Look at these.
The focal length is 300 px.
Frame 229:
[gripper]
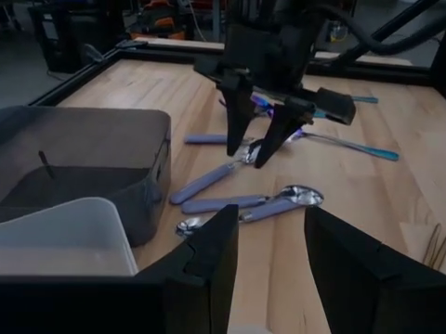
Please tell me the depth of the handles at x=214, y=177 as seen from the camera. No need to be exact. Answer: The handles at x=214, y=177 sit about 38 cm away.
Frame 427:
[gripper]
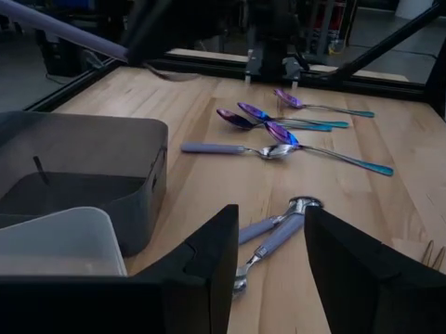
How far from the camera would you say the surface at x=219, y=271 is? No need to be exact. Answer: That's 7 cm.
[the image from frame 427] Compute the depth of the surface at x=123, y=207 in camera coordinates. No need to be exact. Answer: Looks like 26 cm.
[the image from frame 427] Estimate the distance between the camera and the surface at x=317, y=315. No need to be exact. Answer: Looks like 25 cm.
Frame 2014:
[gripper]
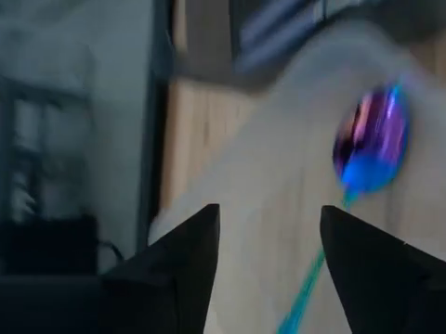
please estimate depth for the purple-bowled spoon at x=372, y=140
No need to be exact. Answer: The camera is 17 cm from the purple-bowled spoon at x=372, y=140.
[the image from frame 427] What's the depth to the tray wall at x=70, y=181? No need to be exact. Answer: It's 39 cm away.
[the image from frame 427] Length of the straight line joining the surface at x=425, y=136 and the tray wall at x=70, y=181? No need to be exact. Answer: Straight line: 57 cm.
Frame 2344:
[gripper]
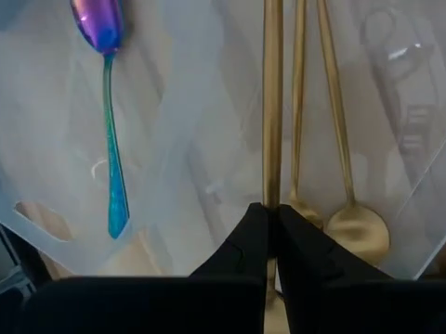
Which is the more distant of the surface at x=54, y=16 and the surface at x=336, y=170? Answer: Probably the surface at x=54, y=16.
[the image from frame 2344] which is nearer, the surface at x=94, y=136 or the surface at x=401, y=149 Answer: The surface at x=401, y=149 is closer.
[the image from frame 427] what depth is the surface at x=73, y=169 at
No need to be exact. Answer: Estimated at 40 cm.
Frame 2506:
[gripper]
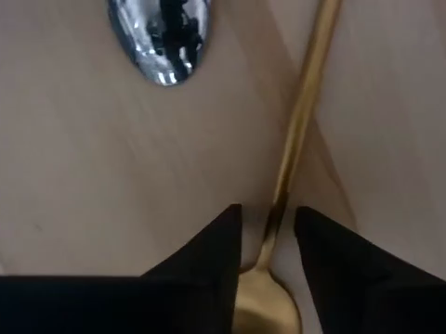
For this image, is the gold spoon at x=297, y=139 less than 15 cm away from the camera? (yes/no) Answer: yes
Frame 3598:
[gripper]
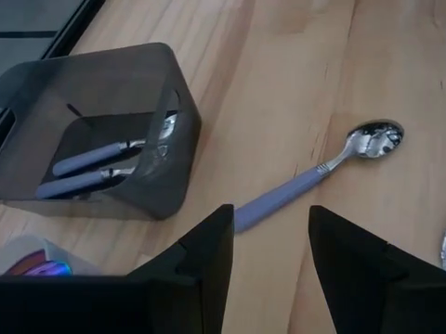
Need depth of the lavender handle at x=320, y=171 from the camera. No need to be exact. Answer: About 24 cm from the camera.
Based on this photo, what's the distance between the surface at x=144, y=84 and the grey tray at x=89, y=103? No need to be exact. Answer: Somewhere around 9 cm.
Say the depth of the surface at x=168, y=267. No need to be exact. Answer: 6 cm or so.
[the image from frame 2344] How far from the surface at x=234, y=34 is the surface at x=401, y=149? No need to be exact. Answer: Just about 13 cm.
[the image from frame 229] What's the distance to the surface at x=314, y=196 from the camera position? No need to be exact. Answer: 35 cm or so.
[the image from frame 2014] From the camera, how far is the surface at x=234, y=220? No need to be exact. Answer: I'd estimate 27 cm.
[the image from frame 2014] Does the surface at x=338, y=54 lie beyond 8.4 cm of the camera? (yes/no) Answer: yes
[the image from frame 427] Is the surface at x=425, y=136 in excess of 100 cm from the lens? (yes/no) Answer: no
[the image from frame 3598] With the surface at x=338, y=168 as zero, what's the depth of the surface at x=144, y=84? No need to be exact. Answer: 6 cm farther.
